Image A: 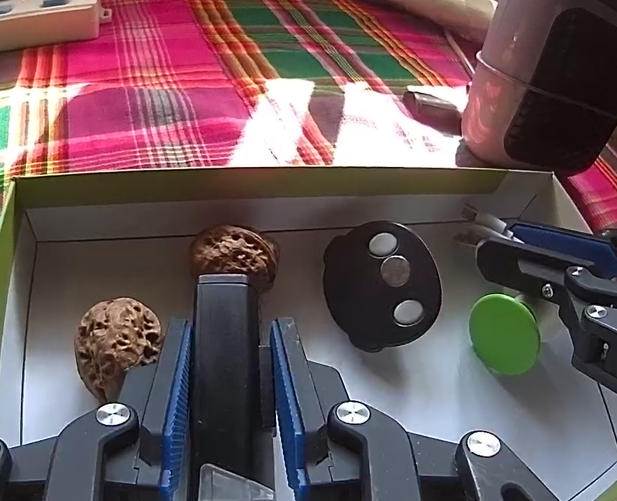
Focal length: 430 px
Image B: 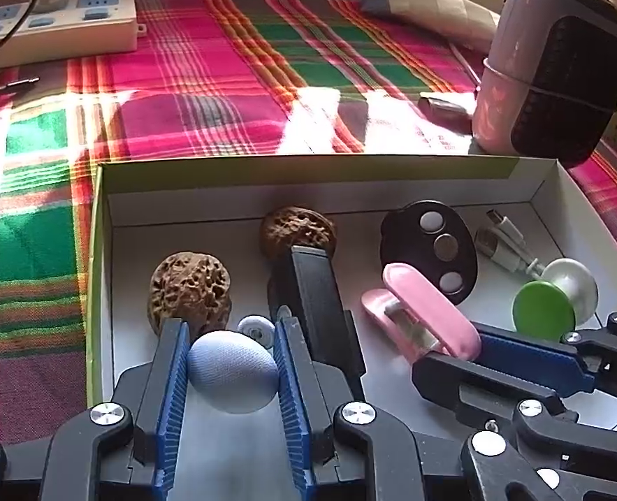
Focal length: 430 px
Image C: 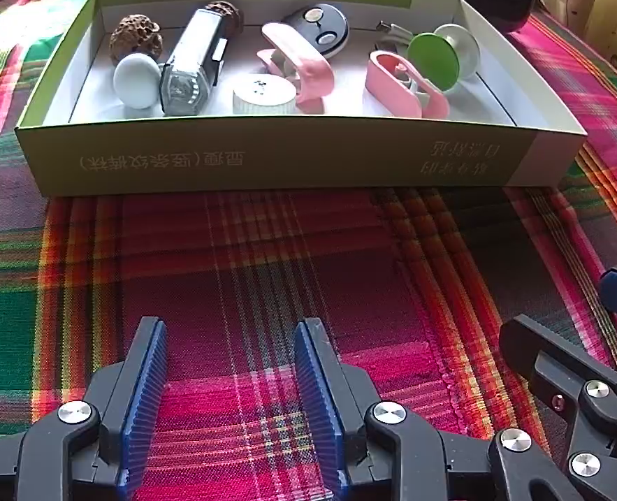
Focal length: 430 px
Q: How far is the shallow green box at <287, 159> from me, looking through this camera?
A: 151 millimetres
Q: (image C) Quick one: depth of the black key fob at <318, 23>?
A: 215 millimetres
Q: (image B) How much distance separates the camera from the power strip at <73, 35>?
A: 234 millimetres
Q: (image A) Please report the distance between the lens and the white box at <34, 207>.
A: 123 millimetres
